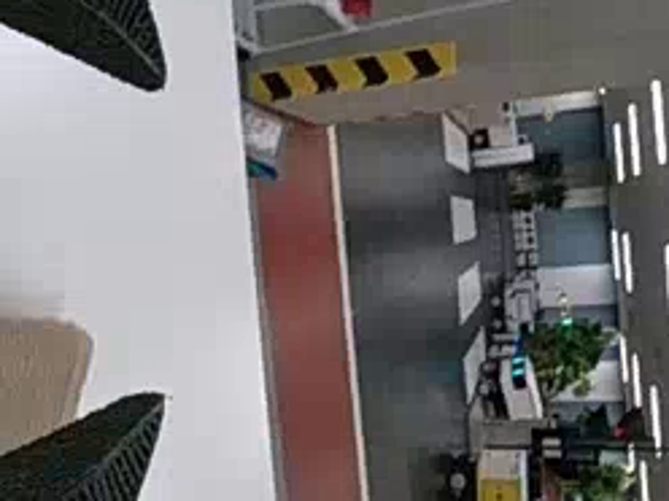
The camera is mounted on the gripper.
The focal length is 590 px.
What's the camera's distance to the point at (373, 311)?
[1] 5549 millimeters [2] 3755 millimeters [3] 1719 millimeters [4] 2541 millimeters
2
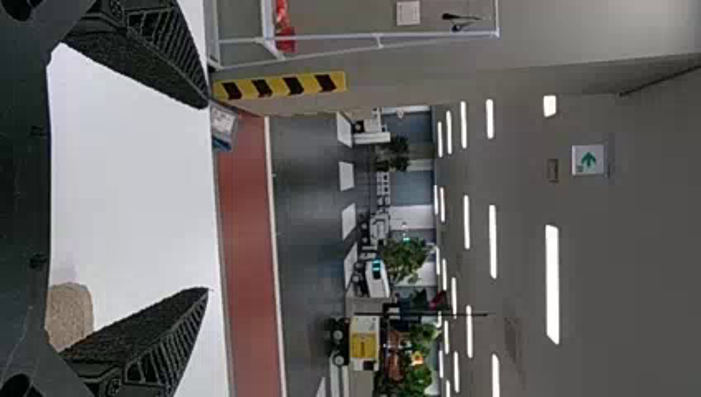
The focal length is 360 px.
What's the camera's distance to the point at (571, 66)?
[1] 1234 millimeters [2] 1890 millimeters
2
